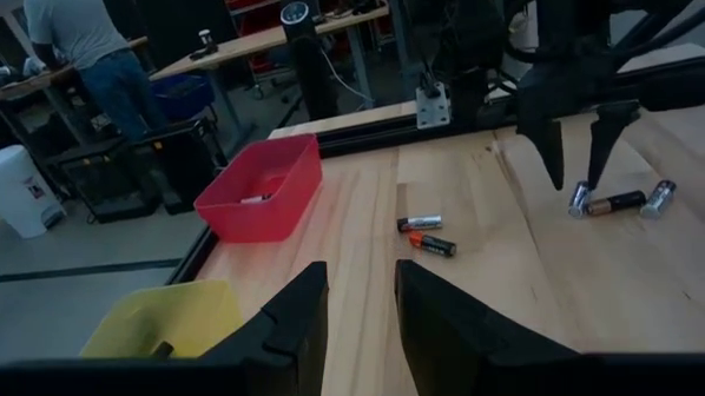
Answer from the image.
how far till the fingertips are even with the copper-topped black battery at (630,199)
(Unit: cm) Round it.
25 cm
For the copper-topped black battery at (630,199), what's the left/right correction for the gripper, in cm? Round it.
right by 28 cm
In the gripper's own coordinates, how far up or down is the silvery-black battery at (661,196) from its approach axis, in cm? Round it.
down by 5 cm
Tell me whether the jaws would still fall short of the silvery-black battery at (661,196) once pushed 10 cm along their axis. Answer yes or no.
yes
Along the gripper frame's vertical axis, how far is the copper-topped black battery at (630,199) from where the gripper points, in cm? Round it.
down by 6 cm
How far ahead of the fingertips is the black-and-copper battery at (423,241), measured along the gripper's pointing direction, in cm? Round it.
27 cm
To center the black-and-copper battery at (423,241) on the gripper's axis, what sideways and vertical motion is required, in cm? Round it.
right by 9 cm; down by 11 cm
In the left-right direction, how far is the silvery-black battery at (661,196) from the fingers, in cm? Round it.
right by 30 cm
